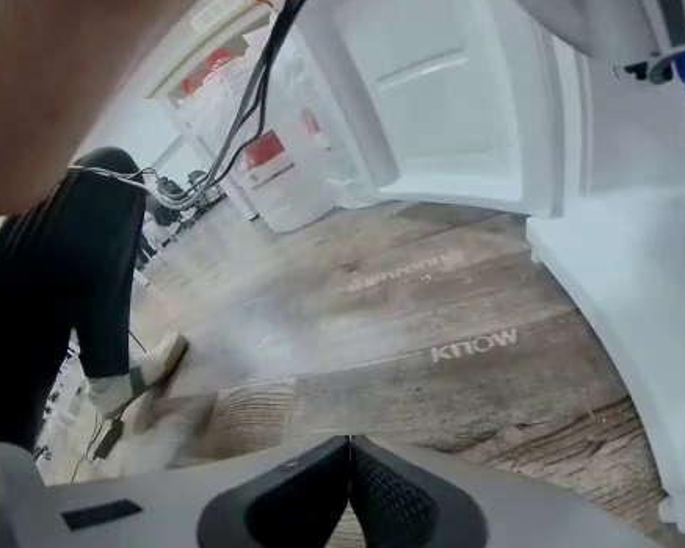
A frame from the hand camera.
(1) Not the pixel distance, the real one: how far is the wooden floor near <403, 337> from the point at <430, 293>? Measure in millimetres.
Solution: 68 millimetres
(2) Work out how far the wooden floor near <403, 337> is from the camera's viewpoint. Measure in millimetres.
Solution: 246 millimetres
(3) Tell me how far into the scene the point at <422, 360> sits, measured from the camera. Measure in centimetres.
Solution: 21.3 centimetres
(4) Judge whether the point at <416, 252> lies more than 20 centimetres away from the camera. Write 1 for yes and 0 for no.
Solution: 1
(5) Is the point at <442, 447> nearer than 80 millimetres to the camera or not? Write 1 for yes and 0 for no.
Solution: 0
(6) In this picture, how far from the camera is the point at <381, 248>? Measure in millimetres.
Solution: 402 millimetres
